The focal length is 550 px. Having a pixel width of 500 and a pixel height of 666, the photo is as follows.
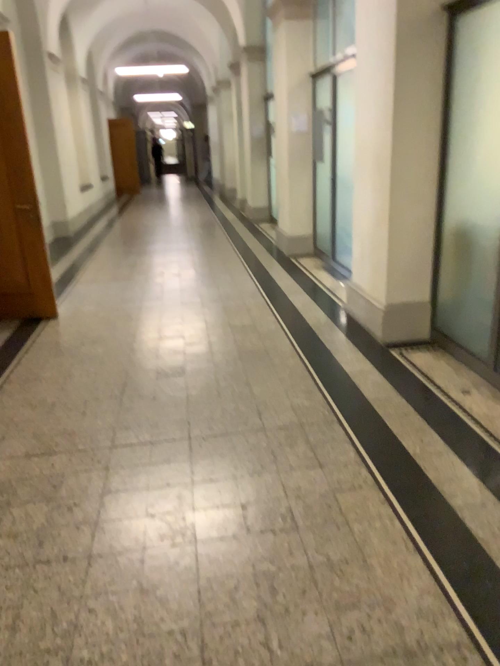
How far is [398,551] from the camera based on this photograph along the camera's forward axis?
6.69 feet

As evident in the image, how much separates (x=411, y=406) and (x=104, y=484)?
5.59 feet

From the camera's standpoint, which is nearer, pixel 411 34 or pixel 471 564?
pixel 471 564

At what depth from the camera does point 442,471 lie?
250 cm

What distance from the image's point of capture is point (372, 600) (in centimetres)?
183

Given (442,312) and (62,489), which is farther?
(442,312)

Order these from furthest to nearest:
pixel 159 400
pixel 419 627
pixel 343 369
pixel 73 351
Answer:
pixel 73 351 → pixel 343 369 → pixel 159 400 → pixel 419 627

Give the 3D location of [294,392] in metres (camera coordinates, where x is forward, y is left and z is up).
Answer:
(3.36, -0.26, -0.38)

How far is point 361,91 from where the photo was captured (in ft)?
13.0

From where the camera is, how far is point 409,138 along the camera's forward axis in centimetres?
365

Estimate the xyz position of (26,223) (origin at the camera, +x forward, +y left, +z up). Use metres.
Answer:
(4.73, 1.93, 0.92)

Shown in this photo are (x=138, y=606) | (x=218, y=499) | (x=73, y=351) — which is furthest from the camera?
(x=73, y=351)

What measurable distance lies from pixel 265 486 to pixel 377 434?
2.35 ft

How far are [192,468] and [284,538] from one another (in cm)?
65

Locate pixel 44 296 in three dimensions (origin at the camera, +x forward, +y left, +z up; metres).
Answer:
(4.93, 1.85, 0.31)

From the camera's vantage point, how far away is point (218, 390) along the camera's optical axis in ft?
11.3

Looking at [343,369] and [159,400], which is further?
[343,369]

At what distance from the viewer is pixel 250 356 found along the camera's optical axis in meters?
3.95

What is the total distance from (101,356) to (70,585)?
230cm

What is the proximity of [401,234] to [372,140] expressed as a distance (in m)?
0.70

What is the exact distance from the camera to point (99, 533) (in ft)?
7.22

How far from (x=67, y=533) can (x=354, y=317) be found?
3059mm

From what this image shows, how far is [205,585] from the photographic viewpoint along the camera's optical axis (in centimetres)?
192
